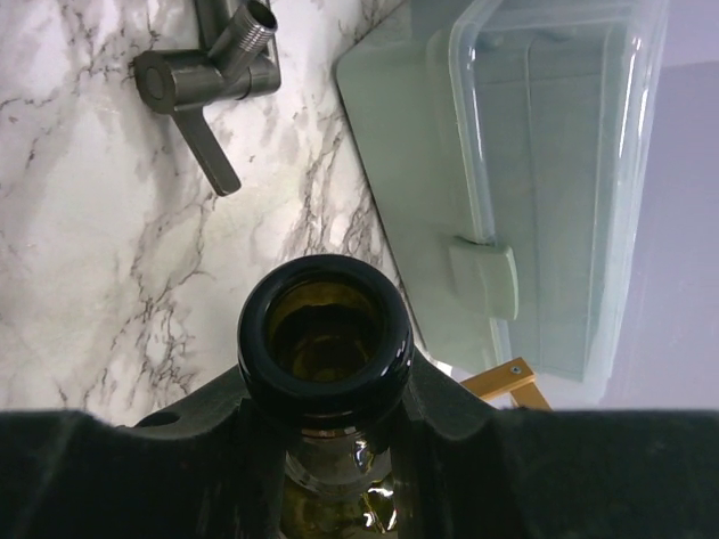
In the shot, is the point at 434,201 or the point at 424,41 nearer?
the point at 424,41

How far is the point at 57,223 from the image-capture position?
0.684 ft

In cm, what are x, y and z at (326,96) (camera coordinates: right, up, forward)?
(-2.6, 13.8, 35.5)

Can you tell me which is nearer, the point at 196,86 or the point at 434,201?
the point at 196,86

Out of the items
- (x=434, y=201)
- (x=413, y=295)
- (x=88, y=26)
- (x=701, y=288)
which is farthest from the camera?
(x=701, y=288)

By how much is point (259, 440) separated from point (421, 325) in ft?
1.577

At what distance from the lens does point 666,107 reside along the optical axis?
59.0 centimetres

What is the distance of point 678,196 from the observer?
1.886ft

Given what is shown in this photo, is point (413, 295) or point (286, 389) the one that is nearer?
point (286, 389)

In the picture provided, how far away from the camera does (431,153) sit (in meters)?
0.342

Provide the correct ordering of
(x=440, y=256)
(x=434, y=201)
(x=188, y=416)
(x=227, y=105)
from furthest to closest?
(x=440, y=256) > (x=434, y=201) > (x=227, y=105) > (x=188, y=416)

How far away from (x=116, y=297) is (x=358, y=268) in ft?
0.616

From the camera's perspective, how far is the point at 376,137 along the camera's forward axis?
1.210ft

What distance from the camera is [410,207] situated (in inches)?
15.81

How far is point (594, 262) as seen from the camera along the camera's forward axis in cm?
35.0

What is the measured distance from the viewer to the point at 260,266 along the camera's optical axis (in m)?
0.323

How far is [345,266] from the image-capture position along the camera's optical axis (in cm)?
10.2

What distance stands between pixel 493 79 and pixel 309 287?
251 mm

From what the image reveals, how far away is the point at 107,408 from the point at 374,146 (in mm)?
271

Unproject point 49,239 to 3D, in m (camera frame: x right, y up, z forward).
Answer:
(-0.145, 0.014, 0.207)

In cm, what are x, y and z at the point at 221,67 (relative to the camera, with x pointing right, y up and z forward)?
(-7.3, 10.7, 23.7)

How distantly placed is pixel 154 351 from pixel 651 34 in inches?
13.57

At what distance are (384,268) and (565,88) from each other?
9.74 inches
